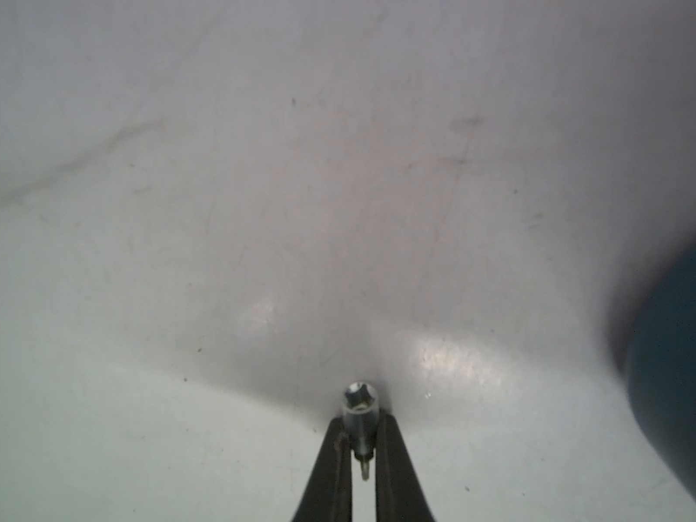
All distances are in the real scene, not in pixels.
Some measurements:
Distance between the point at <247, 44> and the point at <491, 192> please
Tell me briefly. Best guess: 2.4 inches.
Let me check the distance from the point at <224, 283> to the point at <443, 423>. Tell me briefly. roughly 3.1 inches
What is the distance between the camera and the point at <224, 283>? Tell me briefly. 3.1 inches.
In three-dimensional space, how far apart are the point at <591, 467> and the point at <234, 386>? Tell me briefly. Straight line: 4.7 inches.
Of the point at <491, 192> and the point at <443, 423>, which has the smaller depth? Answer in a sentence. It looks like the point at <491, 192> is nearer.
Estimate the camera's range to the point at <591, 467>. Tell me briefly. 3.8 inches or so.
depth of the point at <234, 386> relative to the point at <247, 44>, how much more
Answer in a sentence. The point at <234, 386> sits 1.3 inches further back.
